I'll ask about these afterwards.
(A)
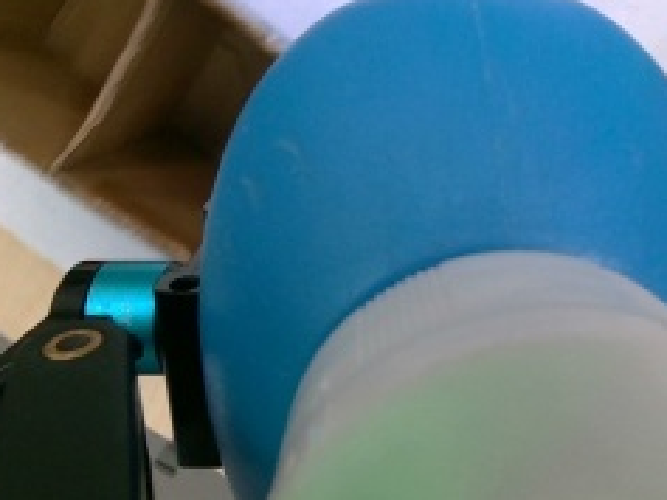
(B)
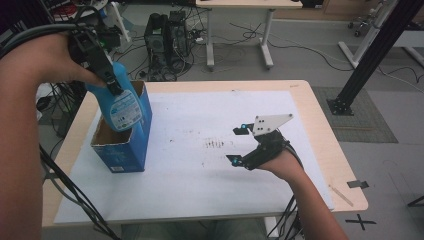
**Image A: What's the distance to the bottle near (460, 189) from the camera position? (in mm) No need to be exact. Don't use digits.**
eighty millimetres

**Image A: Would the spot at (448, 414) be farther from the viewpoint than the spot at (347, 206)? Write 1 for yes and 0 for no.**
0

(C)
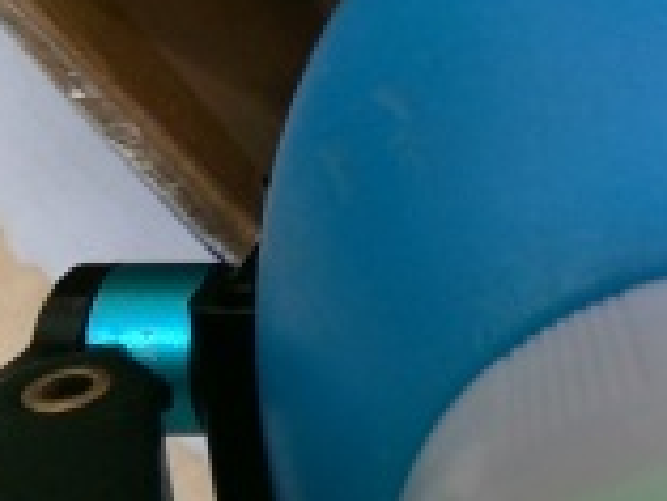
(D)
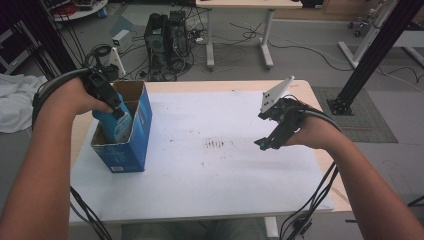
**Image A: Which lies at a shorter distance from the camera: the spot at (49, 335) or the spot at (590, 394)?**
the spot at (590, 394)

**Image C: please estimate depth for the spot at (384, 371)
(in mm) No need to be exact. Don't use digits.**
eighty-four millimetres

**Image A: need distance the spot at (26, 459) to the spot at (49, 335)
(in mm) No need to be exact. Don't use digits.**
twenty-four millimetres

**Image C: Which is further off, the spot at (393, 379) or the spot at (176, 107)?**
the spot at (176, 107)

